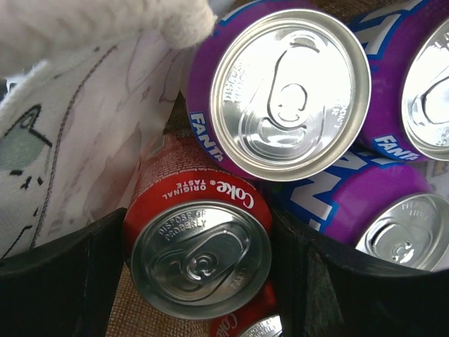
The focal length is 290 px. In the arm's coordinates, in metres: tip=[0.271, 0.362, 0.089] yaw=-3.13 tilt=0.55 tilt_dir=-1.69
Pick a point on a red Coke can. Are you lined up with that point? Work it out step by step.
Red Coke can: at (198, 255)
Going straight down, the gripper lands at: (197, 212)
Offset right in the picture: about -0.002 m
Offset up in the picture: about 0.004 m
Picture right, in the arm's axes = (cos(yaw), sin(yaw)) = (cos(-3.13), sin(-3.13)) = (-1.000, -0.012)
Picture up, in the arm's axes = (-sin(yaw), cos(yaw)) = (0.012, -1.000)
Move = offset right * picture right + offset up * picture up = -0.002 * (-1.000, -0.012) + 0.004 * (0.012, -1.000) = (0.002, -0.004) m
Goal = tip + move = (0.271, 0.362) + (0.002, -0.004) = (0.273, 0.358) m
Distance to move = sqrt(0.002^2 + (-0.004)^2) = 0.004 m
Lined up (within 0.02 m)? 0.004 < 0.02, so yes
